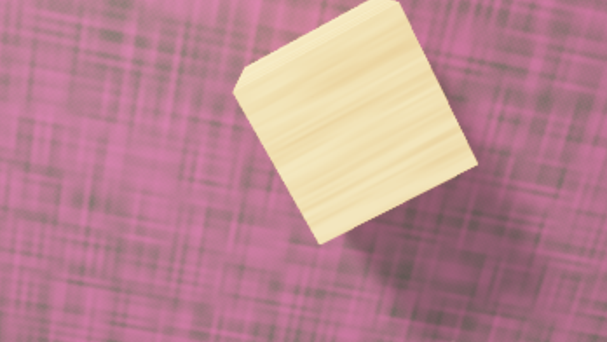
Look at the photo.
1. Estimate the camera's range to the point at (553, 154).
Along the camera's viewing axis, the point at (553, 154) is 29.1 cm out.
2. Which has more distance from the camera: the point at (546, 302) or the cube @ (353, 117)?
Comparing how far the cube @ (353, 117) and the point at (546, 302) are from the camera, the farther is the point at (546, 302).
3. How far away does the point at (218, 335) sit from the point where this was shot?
In this image, the depth of the point at (218, 335) is roughly 31.0 cm.
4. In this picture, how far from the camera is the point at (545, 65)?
Looking through the camera, the point at (545, 65) is about 28.1 cm away.
